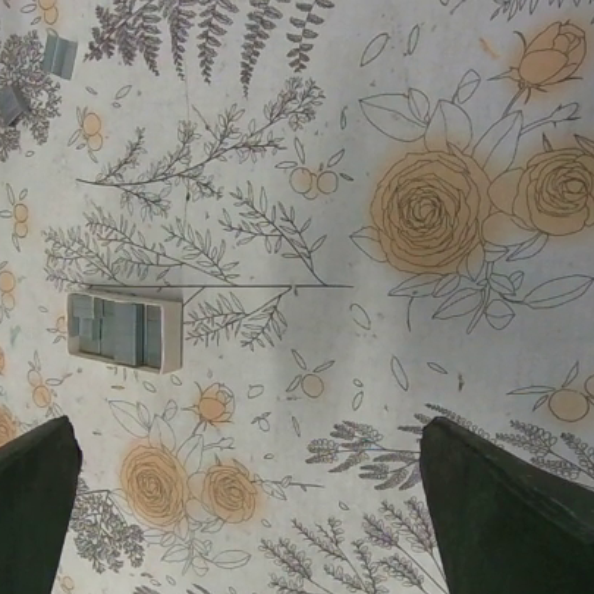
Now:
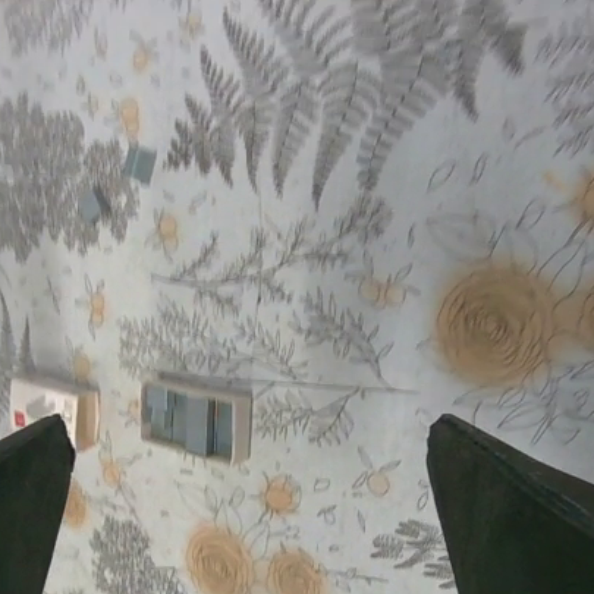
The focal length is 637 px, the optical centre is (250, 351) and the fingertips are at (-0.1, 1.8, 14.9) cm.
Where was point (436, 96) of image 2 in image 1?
out of view
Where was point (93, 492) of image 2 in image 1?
[23, 415]
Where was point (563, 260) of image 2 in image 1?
[499, 134]
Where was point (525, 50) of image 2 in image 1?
out of view
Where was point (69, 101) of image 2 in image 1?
out of view
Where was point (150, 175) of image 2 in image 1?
[71, 68]
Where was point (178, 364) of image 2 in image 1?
[105, 274]
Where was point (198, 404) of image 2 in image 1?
[126, 312]
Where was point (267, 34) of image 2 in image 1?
out of view
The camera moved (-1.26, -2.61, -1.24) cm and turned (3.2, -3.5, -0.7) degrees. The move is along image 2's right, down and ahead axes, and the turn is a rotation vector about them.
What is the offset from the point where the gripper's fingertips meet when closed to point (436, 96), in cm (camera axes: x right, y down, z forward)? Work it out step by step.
In image 1: out of view, so can't triangulate
Depth by eye ~ 22.5 cm
Right of the camera = (x - centre x) * depth / focal length = (436 - 250) * 22.5 / 637 = 6.6 cm
Down from the camera = (y - centre y) * depth / focal length = (96 - 351) * 22.5 / 637 = -9.0 cm
From the fingertips = (right, down, depth) - fingertips = (6.6, -9.0, 22.5) - (-0.1, 1.8, 14.9) = (6.7, -10.8, 7.6) cm
Between the fingers? no
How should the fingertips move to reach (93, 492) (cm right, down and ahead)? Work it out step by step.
In image 1: (23, 415)
Lens distortion: small
With the camera's turn undone = (23, 415) rotated by (-3.2, 3.5, 0.7) degrees = (64, 447)
Parallax in y = 447 - 492 = -45 px
Pixels from centre = 447 - 351 = 96 px
Depth = (focal length * move down - pixels from centre * move ahead) / parallax = (637 * (-2.61) - 96 * (-1.24)) / (-45) = (-1662.57 - (-119.04)) / (-45) = -1543.53 / (-45) = 34.3 cm
Right of the camera = (x - centre x) * depth / focal length = (93 - 250) * 34.3 / 637 = -8.5 cm
Down from the camera = (y - centre y) * depth / focal length = (492 - 351) * 34.3 / 637 = 7.6 cm
From the fingertips = (right, down, depth) - fingertips = (-8.5, 7.6, 34.3) - (-0.1, 1.8, 14.9) = (-8.4, 5.8, 19.4) cm
Between the fingers? no
